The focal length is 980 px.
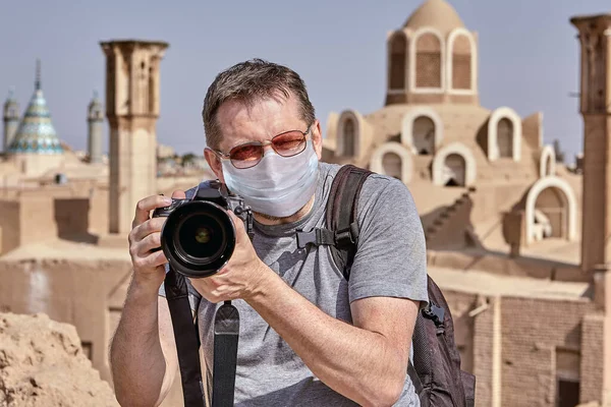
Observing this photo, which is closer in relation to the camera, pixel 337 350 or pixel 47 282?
pixel 337 350

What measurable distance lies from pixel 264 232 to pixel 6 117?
171 ft

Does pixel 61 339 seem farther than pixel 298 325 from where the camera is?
Yes

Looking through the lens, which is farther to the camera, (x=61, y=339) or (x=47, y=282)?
(x=47, y=282)

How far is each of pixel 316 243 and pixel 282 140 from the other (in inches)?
11.3

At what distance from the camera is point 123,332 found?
2.52m

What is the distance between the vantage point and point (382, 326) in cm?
232

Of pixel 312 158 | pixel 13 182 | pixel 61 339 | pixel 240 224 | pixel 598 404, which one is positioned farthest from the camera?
pixel 13 182

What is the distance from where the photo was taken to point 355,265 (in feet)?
7.88

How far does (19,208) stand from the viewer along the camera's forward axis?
19.8 metres

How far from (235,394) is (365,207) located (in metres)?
0.58

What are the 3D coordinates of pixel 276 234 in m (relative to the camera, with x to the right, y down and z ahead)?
(-0.08, 0.08, 2.54)

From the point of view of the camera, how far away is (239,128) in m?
2.49

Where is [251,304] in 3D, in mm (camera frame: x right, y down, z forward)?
(-125, 233, 2254)

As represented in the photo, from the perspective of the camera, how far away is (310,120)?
2.57 meters

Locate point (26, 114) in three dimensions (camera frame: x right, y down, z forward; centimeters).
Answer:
(-1255, -402, 4425)

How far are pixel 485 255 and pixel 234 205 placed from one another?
15.6m

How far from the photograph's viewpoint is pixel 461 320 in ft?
49.3

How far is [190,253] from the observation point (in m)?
2.19

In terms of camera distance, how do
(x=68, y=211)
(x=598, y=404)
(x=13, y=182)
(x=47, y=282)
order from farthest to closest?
1. (x=13, y=182)
2. (x=68, y=211)
3. (x=47, y=282)
4. (x=598, y=404)

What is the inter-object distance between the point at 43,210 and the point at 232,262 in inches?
756

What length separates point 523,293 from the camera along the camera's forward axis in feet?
50.2

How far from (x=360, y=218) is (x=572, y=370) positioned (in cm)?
1313
